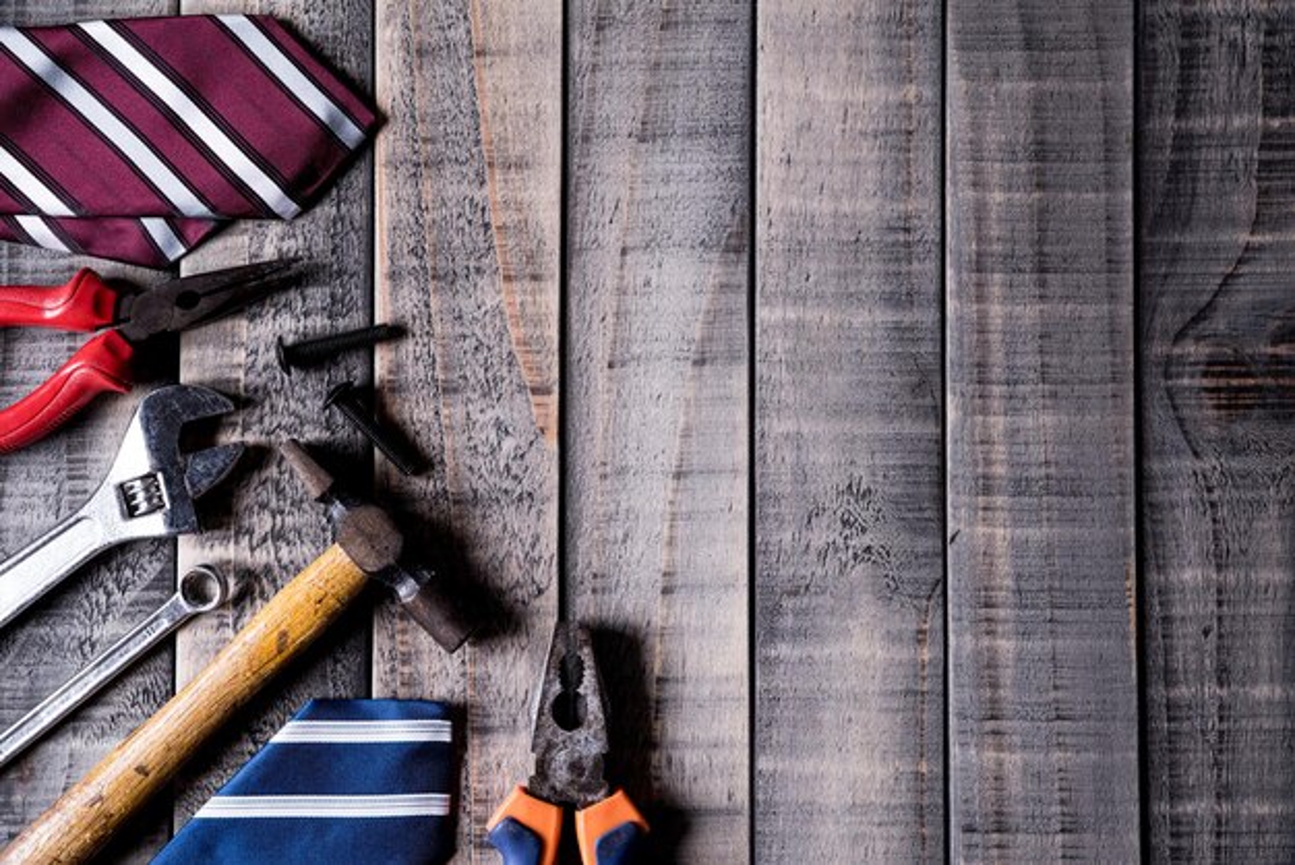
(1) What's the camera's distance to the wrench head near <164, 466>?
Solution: Its depth is about 69.5 centimeters.
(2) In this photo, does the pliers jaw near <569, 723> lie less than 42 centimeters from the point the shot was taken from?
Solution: Nope.
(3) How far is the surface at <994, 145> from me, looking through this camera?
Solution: About 70.5 centimeters from the camera.
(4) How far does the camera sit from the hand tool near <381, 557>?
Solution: It's 67.4 centimeters away.
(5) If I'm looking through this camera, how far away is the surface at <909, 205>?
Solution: 70.5 centimeters, roughly.
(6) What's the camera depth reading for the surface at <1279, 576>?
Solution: 70.0 centimeters.
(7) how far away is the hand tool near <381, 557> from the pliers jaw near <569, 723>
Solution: roughly 9.6 centimeters
